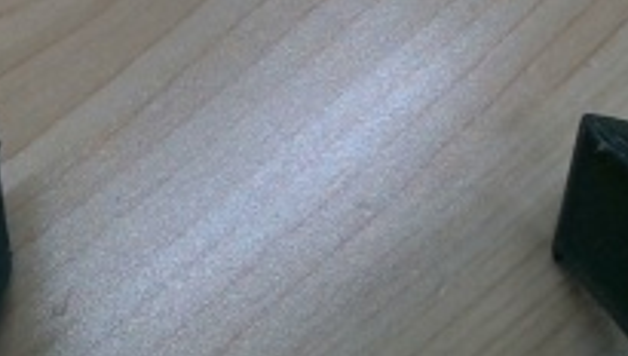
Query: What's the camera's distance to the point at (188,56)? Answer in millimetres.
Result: approximately 113 mm
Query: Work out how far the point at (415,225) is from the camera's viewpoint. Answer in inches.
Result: approximately 4.2 in
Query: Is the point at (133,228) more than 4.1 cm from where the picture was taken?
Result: yes
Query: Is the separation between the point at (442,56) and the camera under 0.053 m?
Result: no
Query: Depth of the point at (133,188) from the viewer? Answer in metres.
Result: approximately 0.103 m
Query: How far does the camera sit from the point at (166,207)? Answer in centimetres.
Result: approximately 10.3 cm
